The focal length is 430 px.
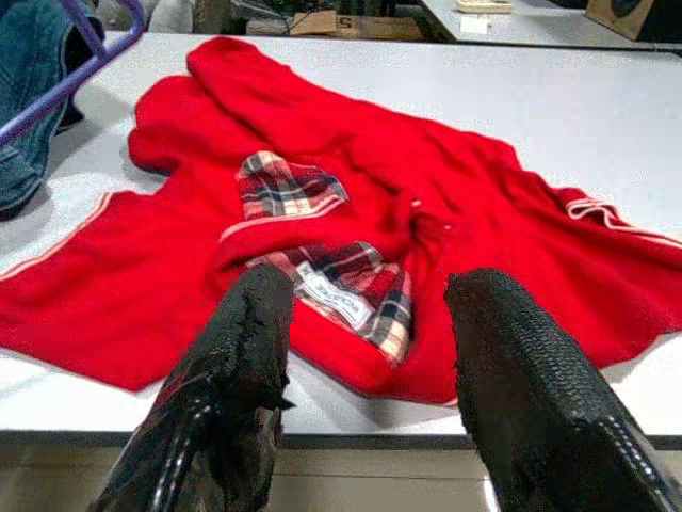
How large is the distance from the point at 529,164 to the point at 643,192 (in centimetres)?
10.1

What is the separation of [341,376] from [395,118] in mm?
324

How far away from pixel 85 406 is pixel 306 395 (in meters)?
0.109

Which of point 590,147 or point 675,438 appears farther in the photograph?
point 590,147

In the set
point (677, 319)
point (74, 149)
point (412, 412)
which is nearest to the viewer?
point (412, 412)

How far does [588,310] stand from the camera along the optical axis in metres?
0.270

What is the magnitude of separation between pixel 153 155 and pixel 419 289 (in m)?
0.260

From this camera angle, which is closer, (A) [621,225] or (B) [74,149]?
(A) [621,225]

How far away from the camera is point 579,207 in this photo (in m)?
0.340

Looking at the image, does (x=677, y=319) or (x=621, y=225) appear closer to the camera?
(x=677, y=319)

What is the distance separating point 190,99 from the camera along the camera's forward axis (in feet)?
1.571

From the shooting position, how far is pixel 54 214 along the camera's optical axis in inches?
13.05

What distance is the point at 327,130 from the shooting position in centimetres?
41.7

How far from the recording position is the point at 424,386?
20.8 cm

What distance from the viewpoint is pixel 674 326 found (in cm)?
25.6

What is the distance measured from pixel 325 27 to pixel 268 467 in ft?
4.769

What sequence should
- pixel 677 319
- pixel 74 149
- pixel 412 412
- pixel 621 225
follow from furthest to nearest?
1. pixel 74 149
2. pixel 621 225
3. pixel 677 319
4. pixel 412 412

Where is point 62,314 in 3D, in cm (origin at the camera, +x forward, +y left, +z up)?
(25.1, 16.1, -3.6)

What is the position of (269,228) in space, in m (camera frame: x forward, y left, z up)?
(0.288, 0.046, 0.015)

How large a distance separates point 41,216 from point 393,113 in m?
0.344

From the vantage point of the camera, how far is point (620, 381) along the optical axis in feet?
0.777

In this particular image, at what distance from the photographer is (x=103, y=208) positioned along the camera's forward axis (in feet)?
1.089

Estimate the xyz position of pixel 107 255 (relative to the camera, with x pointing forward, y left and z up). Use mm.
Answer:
(284, 152, -3)
